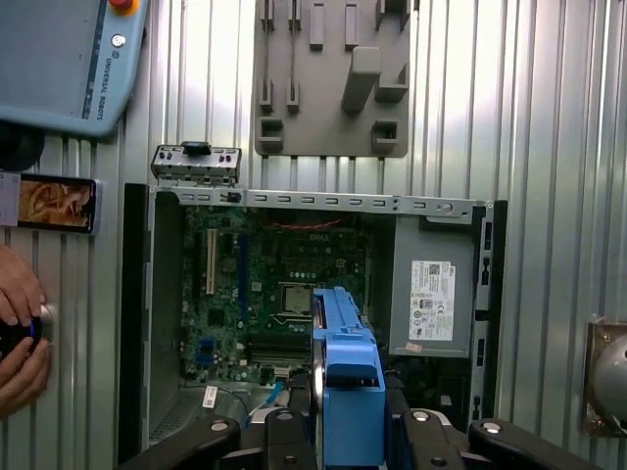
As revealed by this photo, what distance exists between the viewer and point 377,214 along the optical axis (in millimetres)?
486

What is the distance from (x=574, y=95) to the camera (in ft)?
1.73

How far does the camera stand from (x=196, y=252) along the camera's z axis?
1.690ft

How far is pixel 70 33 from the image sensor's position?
49.7 centimetres

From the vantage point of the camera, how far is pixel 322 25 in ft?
1.67

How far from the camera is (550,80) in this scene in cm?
52.8

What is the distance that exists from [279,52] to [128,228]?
31.5 centimetres

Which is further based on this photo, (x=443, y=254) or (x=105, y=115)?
(x=105, y=115)

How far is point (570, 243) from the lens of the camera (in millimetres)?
533

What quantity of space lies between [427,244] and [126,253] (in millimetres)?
288

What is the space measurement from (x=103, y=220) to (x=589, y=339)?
0.70 metres

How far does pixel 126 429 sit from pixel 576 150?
0.64m

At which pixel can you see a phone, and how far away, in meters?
(55, 204), 0.524 meters

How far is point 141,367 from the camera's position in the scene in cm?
37.0

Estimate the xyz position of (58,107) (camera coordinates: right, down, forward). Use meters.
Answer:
(-0.333, -0.173, 0.500)

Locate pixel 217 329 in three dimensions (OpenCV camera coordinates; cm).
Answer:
(-12.9, 12.1, 52.4)

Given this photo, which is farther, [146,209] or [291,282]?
[291,282]

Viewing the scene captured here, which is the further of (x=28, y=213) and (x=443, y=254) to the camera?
(x=28, y=213)
